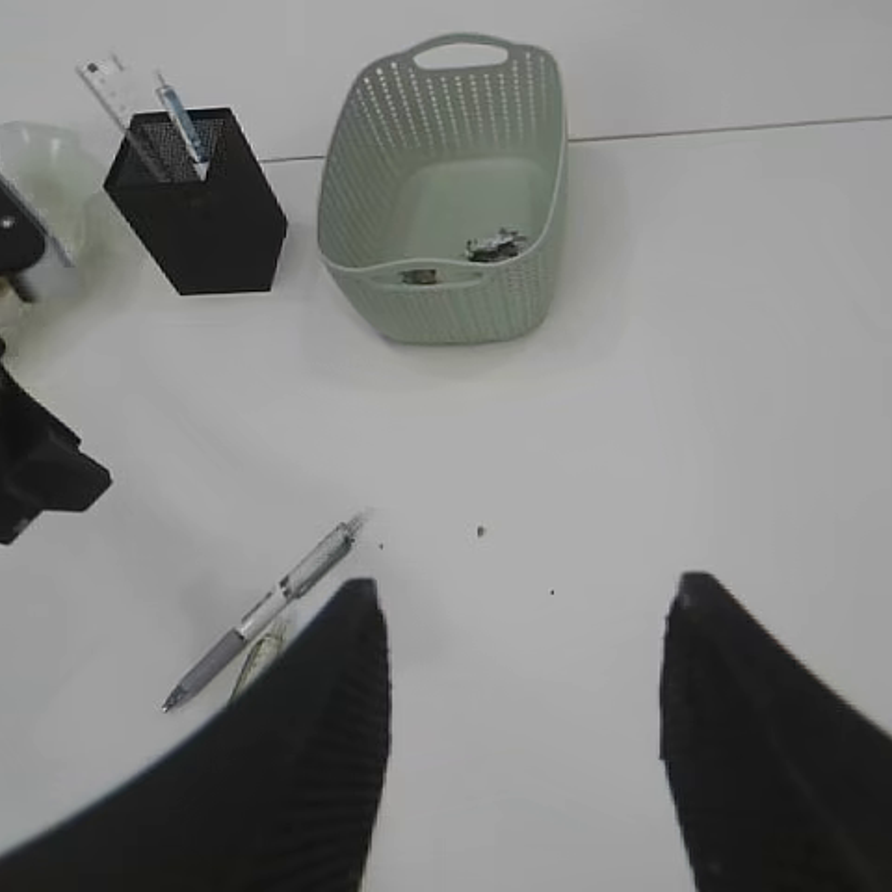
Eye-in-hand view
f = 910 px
Query: Looking at the pen holder seen at 212,231, how wide is it? Measure in inches. Just the number.
Result: 3.7
Query: How far does the pen holder seen at 212,231 lie from the point of view of this shot? Measure in inches. Just the number.
Result: 24.4
Query: Can you tell how far the basket seen at 446,157 is from the camera? Measure in inches. Just the number.
Result: 28.1
